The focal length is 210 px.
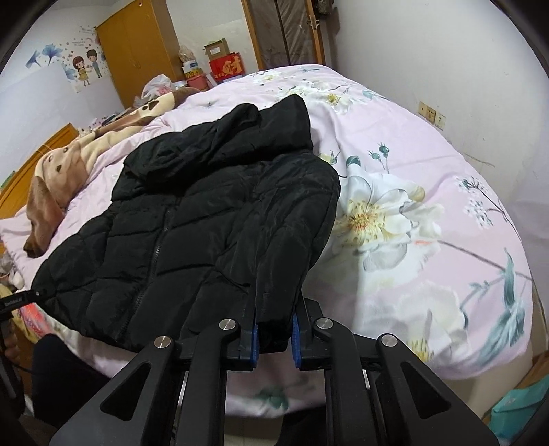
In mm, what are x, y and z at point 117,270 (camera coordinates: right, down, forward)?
(-233, 59, 248)

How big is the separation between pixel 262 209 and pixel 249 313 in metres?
0.16

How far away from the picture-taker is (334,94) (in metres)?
0.47

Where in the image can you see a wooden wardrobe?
(137, 45)

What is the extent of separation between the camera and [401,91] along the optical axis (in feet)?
3.52

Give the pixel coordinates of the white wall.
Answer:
[446, 69]

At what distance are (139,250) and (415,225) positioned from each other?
14.52 inches

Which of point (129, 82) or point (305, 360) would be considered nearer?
point (305, 360)

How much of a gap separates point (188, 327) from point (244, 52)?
306.1cm

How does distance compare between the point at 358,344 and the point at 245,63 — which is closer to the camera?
the point at 358,344

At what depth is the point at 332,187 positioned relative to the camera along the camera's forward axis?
0.21 meters

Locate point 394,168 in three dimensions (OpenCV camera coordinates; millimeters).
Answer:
(186, -96, 277)

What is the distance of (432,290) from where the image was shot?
160 millimetres

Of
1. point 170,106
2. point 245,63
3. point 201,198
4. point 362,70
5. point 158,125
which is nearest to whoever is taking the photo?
point 201,198

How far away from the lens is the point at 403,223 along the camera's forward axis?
218 mm

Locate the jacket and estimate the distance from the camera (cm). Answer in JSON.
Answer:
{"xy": [192, 223], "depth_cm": 26.5}

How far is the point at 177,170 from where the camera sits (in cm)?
33.8

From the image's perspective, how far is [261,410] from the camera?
6.20 inches

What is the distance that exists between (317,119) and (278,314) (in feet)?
1.61

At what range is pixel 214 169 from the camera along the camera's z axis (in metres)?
0.34
